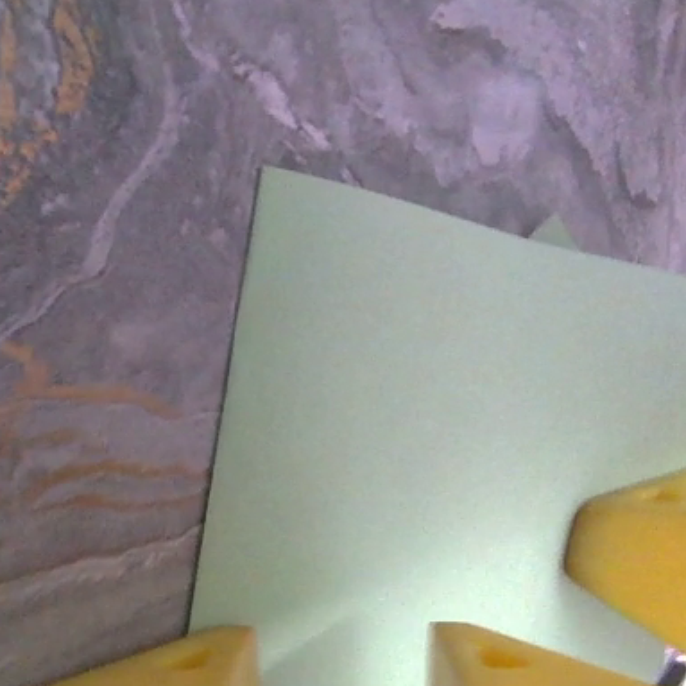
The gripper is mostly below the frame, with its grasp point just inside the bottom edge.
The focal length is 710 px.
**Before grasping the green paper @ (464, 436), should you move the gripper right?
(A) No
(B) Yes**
B

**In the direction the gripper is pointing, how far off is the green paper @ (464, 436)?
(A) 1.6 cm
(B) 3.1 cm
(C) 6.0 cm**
B

